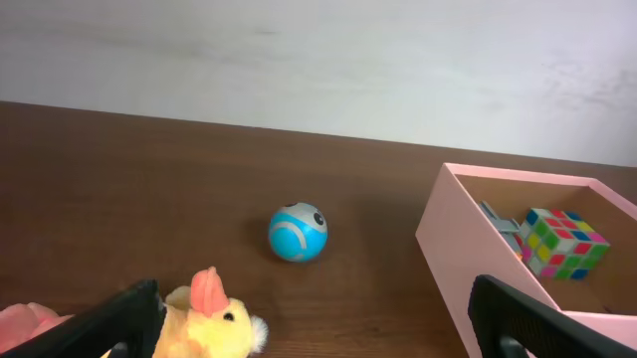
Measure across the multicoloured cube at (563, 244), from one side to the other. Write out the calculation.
Actual size ≈ 7.6 cm
Opposite edges: (559, 279), (568, 212)
Size in pixels = √((568 - 559)² + (279 - 212)²) = 68 px
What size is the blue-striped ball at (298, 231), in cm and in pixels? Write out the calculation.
Actual size ≈ 5.4 cm
Opposite edges: (298, 203), (298, 261)
Size in pixels = 261 - 203 = 58 px
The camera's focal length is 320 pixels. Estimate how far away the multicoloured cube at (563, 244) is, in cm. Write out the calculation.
Depth = focal length × actual size / size in pixels = 320 × 7.6 / 68 = 35.8 cm
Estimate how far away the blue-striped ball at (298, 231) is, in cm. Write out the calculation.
Depth = focal length × actual size / size in pixels = 320 × 5.4 / 58 = 29.8 cm
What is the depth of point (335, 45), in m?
0.550
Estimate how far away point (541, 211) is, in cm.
36.9
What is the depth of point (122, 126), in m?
0.537
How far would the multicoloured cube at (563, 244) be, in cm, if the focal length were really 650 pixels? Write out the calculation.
Depth = focal length × actual size / size in pixels = 650 × 7.6 / 68 = 72.6 cm
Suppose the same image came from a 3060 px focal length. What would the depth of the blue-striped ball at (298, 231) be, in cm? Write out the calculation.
Depth = focal length × actual size / size in pixels = 3060 × 5.4 / 58 = 284.9 cm
